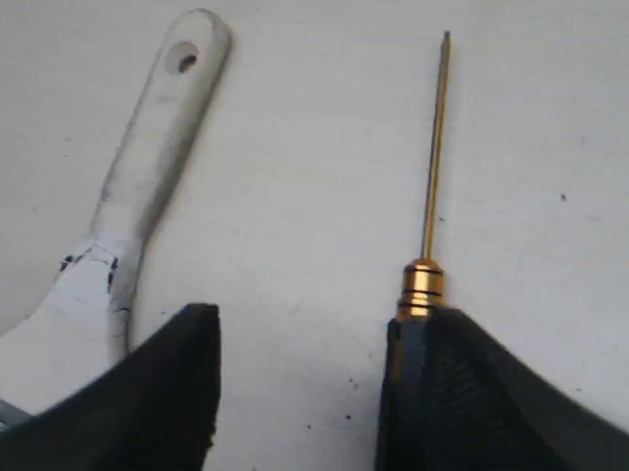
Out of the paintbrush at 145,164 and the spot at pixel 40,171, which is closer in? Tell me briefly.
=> The paintbrush at 145,164 is closer to the camera.
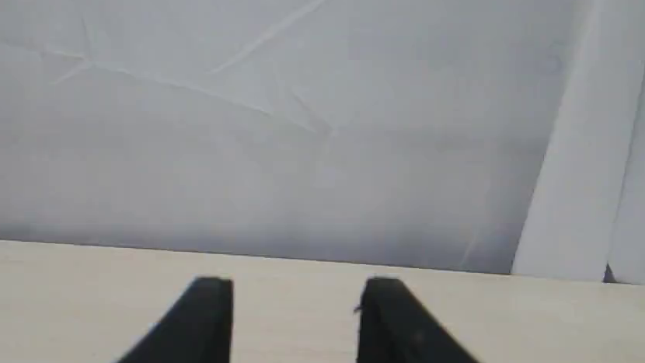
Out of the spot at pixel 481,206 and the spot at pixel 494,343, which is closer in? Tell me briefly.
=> The spot at pixel 494,343 is closer to the camera.
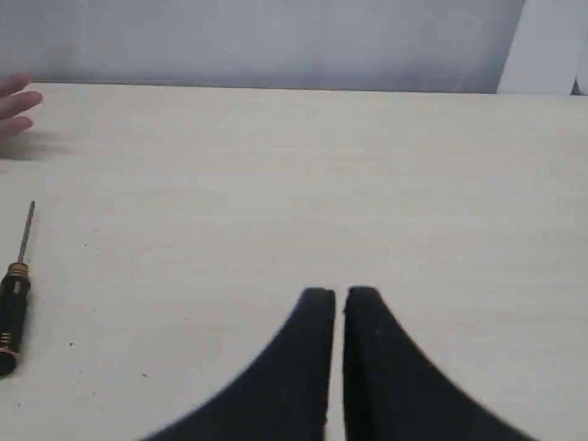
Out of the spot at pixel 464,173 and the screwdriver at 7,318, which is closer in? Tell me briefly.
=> The screwdriver at 7,318 is closer to the camera.
